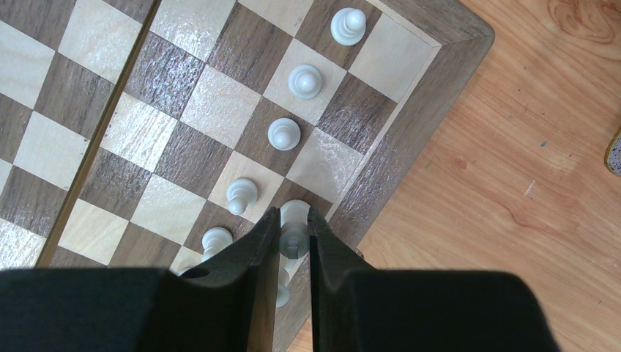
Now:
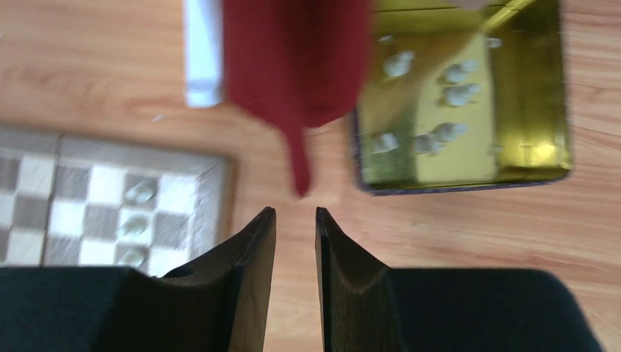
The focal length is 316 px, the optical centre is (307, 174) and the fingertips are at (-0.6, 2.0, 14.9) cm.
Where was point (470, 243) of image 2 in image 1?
out of view
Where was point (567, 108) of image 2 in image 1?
out of view
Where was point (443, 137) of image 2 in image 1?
out of view
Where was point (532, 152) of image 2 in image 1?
out of view
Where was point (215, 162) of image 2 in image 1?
[479, 32]
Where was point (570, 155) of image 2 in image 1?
out of view
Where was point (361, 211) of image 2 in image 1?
[589, 194]
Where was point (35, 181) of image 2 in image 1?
out of view
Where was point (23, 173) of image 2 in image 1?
out of view
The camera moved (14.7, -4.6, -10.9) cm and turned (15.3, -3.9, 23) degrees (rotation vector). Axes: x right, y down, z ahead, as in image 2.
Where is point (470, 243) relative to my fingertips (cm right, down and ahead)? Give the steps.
Match in image 1: out of view, so can't triangulate
Depth ≈ 30.1 cm
Right of the camera ≈ 15.7 cm
Down from the camera ≈ 6.7 cm
Offset = (right, down, depth) - fingertips = (15.7, 6.7, 30.1) - (-0.6, 2.0, 14.9) = (16.3, 4.7, 15.2) cm
Between the fingers? no
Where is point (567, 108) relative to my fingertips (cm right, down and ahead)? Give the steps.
Match in image 1: out of view, so can't triangulate
Depth ≈ 25.0 cm
Right of the camera ≈ 20.8 cm
Down from the camera ≈ -5.2 cm
Offset = (right, down, depth) - fingertips = (20.8, -5.2, 25.0) - (-0.6, 2.0, 14.9) = (21.4, -7.2, 10.1) cm
Between the fingers? no
